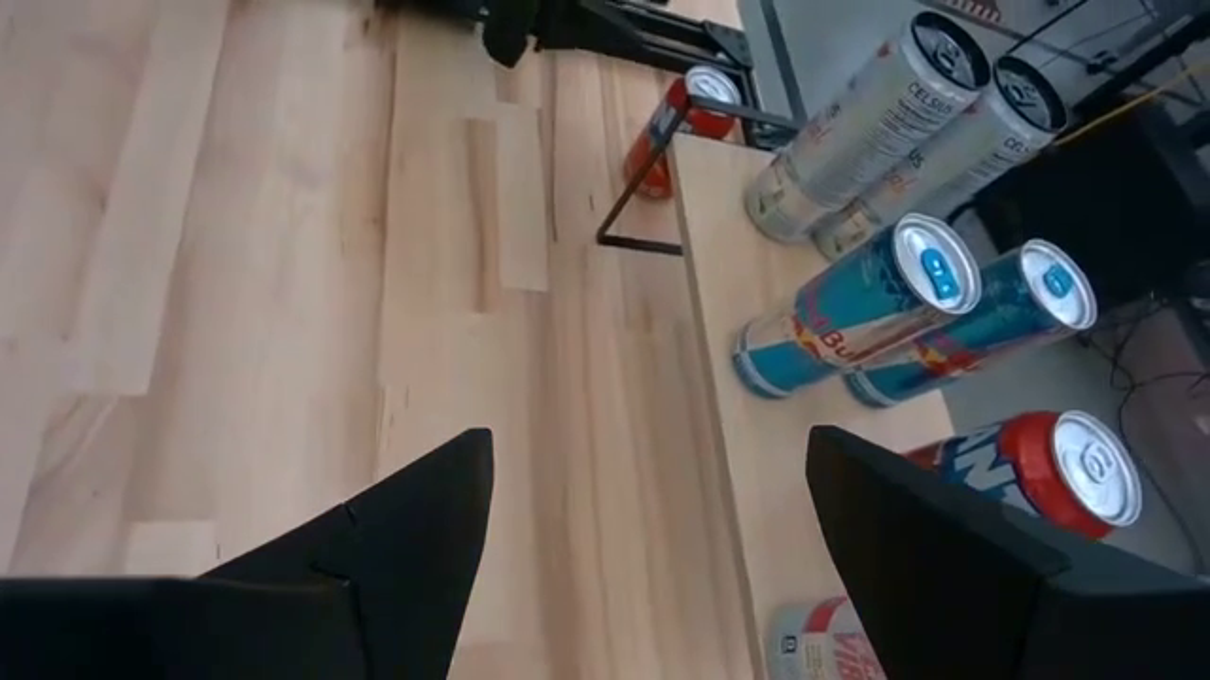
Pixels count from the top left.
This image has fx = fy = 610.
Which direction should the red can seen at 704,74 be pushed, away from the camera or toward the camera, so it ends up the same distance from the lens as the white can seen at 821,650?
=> toward the camera
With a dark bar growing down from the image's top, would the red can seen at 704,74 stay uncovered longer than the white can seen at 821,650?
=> no
